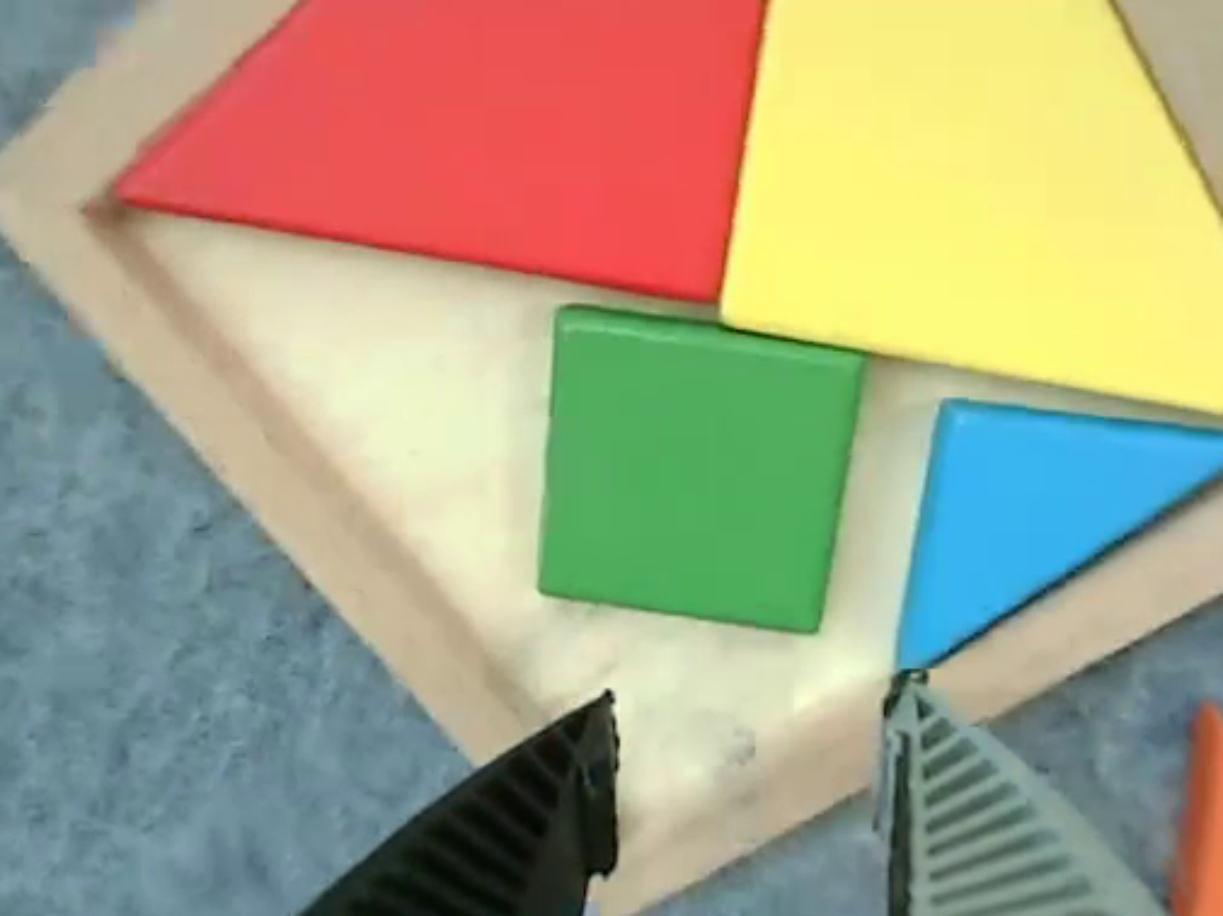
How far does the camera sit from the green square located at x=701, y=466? 12.9 centimeters
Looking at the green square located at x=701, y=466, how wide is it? 3.5 centimeters
